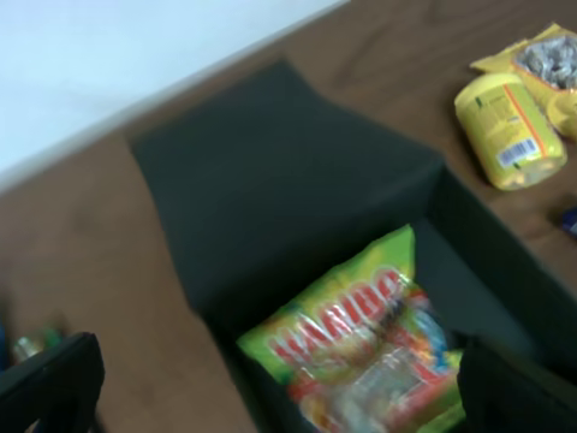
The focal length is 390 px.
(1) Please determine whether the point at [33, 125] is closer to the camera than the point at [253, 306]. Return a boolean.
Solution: False
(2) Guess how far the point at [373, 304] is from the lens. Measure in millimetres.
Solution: 284 mm
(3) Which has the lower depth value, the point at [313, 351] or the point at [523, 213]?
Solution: The point at [313, 351]
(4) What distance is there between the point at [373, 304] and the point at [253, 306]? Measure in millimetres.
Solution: 87 mm
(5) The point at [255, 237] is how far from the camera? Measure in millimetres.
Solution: 272 mm
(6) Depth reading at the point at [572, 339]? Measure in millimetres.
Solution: 245 mm
